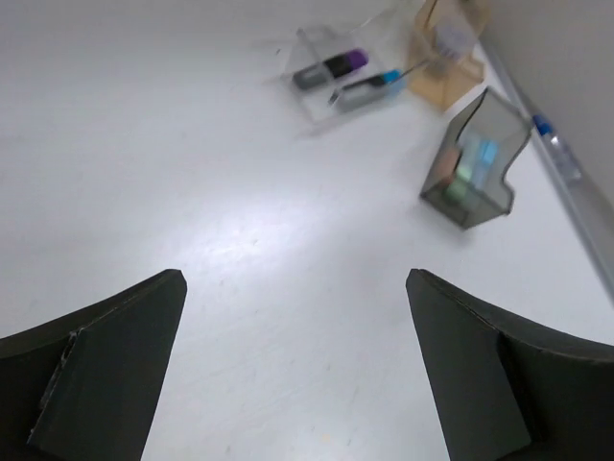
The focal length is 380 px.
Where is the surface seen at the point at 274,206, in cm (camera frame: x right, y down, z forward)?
(-3.4, -2.9, 37.2)

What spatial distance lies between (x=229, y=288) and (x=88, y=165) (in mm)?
159

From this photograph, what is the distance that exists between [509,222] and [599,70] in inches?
11.13

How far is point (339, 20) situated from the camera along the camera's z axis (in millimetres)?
499

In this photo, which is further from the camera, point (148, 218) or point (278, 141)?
point (278, 141)

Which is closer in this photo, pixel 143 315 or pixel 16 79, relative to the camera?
pixel 143 315

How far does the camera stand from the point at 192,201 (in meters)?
0.342

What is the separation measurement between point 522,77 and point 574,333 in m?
0.429

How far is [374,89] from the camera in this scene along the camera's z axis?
0.454 m

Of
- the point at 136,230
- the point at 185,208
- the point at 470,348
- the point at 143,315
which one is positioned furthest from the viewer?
the point at 185,208

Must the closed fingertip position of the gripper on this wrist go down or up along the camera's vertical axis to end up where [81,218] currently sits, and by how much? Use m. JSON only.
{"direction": "up", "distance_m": 0.030}

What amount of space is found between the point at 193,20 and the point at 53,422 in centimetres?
43.7

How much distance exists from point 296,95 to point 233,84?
0.073 meters

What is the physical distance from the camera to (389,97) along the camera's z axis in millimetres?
487

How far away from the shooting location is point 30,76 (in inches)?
12.71

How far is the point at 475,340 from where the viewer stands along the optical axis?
91mm

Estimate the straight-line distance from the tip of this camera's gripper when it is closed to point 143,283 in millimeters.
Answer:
55

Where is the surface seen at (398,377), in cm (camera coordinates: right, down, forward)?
(8.6, 13.8, 36.3)

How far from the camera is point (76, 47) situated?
34.7 cm

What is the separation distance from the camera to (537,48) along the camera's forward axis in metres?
0.610

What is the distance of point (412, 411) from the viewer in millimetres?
357

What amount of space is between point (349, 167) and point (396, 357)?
209mm

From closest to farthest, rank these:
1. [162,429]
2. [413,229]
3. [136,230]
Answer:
[162,429], [136,230], [413,229]

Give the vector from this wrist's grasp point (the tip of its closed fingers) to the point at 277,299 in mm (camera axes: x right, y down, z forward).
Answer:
(-23, 41, 193)

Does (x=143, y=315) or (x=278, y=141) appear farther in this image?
(x=278, y=141)

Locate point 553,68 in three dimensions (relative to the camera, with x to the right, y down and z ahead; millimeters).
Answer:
(392, -269, 598)

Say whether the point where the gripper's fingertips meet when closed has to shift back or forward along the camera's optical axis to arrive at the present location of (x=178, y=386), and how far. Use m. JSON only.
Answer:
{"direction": "forward", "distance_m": 0.140}
